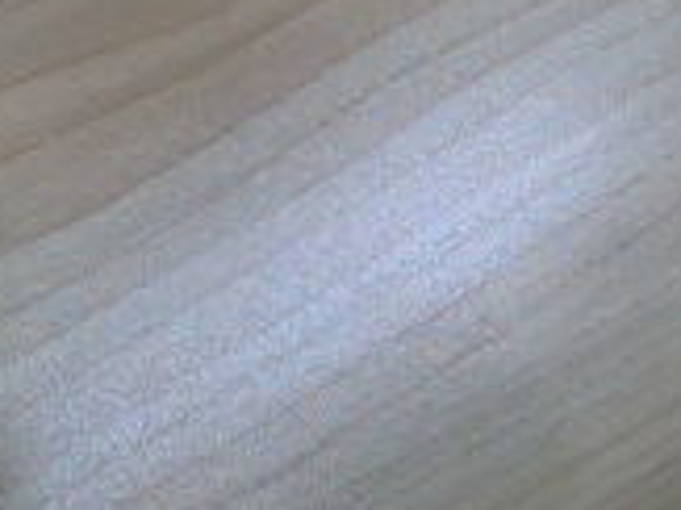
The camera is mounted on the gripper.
Q: I need the actual distance from pixel (382, 495) to pixel (206, 227), not the on-screen one. Round it.
A: About 4 centimetres.
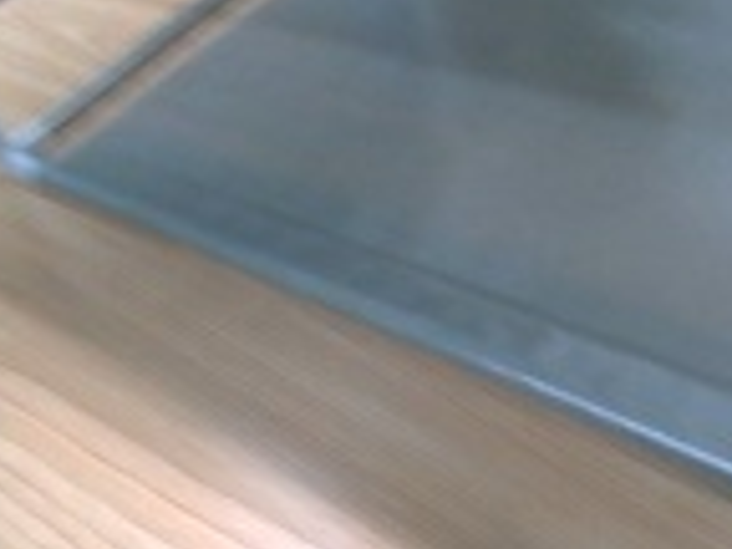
Q: I need the actual distance from pixel (704, 43) to pixel (632, 134), not the on-screen one. Round it.
A: About 6 centimetres.
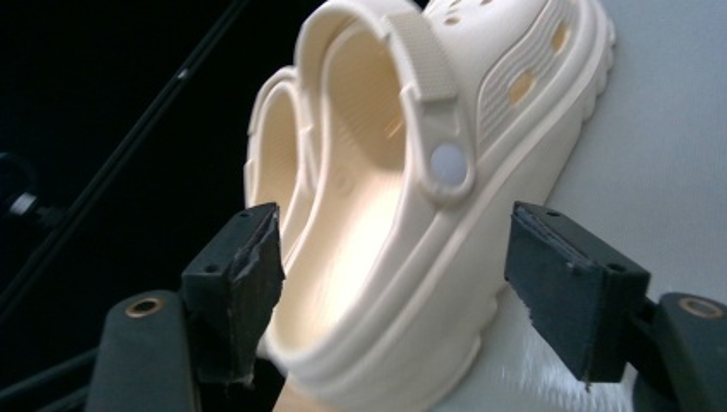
Q: I need the actual distance from pixel (103, 167) to pixel (120, 244), not the on-screen one. Round it.
A: About 22 centimetres.
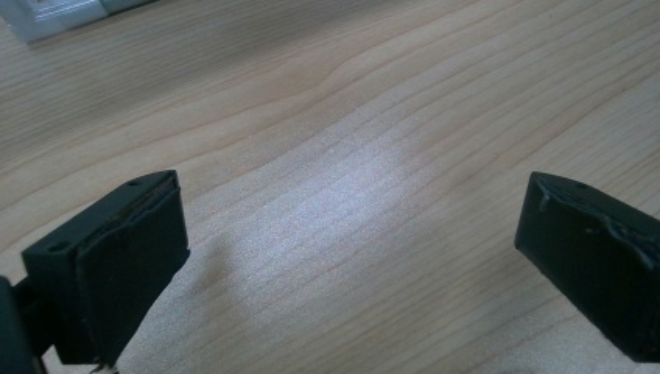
Q: I need the actual distance from pixel (170, 125) to pixel (355, 181), not the on-screen one. Round it.
A: About 7 centimetres.
